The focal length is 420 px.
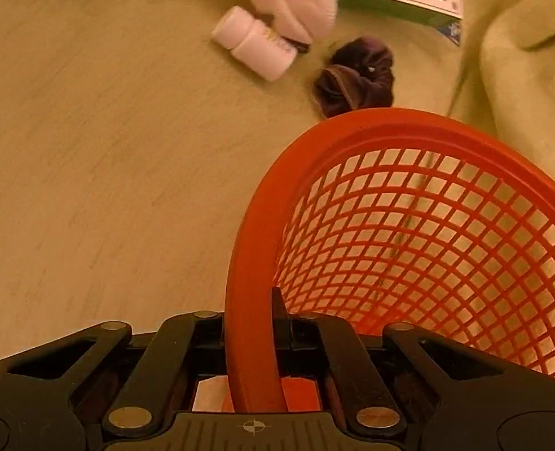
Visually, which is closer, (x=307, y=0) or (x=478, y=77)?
(x=307, y=0)

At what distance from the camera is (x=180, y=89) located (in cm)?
20.4

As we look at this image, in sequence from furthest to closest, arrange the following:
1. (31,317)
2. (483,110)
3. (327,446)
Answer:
(483,110) > (31,317) > (327,446)

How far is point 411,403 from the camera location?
69 mm

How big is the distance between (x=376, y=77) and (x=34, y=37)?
0.704ft

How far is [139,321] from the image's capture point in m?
0.202

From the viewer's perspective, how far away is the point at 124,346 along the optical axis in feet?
0.259

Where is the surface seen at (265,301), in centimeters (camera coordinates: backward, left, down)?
(-9.0, 0.3, 1.8)

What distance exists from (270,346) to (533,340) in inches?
7.32

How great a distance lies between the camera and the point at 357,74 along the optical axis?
242mm

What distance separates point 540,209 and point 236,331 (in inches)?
6.83

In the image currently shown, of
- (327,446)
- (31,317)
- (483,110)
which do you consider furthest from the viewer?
(483,110)

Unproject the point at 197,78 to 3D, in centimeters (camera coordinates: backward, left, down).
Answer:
(-20.9, 4.5, -8.4)

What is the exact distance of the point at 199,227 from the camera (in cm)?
21.9

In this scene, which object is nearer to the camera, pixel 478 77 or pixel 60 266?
pixel 60 266

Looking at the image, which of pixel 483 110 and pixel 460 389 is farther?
pixel 483 110

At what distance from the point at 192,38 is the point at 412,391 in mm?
208

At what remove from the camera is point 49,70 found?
16.3 centimetres

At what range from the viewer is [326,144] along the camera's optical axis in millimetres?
130

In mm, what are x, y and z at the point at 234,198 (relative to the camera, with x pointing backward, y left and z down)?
(-229, 25, -16)

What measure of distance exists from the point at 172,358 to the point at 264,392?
0.021m

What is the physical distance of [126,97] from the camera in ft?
0.615

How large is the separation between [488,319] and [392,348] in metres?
0.166
